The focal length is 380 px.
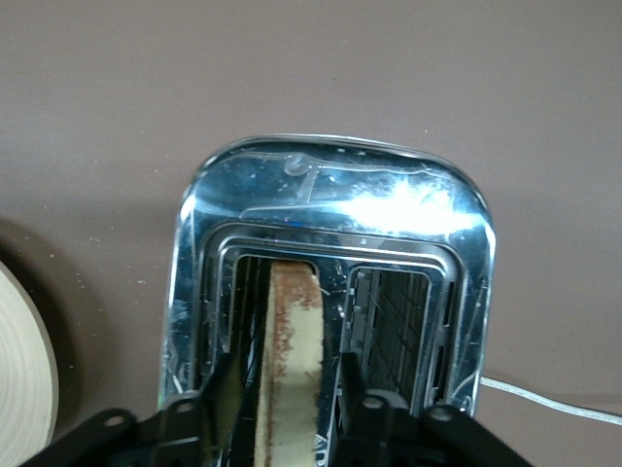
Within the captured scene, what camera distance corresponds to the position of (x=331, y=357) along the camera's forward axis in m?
0.17

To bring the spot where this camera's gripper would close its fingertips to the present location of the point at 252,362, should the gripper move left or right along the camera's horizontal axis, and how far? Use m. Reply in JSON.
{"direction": "left", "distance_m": 0.024}

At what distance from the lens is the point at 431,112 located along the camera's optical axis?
334 mm

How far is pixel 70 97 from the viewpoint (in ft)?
1.09

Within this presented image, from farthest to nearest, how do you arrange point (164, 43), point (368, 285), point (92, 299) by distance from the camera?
1. point (92, 299)
2. point (164, 43)
3. point (368, 285)

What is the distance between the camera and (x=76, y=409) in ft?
1.19

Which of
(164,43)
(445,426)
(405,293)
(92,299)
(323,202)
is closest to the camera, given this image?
(445,426)

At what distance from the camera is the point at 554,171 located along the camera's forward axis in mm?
340

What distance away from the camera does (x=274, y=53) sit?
1.077 feet

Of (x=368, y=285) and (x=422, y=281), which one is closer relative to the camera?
(x=422, y=281)

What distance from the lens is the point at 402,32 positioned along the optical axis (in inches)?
12.86

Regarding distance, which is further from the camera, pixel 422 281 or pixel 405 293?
pixel 405 293

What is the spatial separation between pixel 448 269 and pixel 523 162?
0.759 ft

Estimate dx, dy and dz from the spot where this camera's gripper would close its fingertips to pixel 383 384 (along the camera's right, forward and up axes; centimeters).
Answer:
(5.5, 7.1, -3.4)

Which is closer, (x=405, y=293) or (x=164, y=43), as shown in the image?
(x=405, y=293)

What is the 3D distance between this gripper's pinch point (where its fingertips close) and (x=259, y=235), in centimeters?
6.1

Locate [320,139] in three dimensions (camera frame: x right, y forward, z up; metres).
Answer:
(0.003, 0.166, 0.042)

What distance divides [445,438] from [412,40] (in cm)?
32.5

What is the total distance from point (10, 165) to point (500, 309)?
0.47 meters

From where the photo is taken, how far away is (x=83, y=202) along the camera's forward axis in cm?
34.2

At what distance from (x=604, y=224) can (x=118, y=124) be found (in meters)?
0.45

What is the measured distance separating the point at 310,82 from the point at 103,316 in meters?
0.29

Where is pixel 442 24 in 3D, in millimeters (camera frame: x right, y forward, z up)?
(113, 326, 184)

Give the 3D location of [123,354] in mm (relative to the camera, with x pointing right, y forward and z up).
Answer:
(-181, 357, -114)

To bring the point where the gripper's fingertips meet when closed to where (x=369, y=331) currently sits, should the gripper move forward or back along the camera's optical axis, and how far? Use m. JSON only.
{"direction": "forward", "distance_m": 0.105}

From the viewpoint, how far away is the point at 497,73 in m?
0.33

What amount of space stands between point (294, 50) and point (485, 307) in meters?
0.27
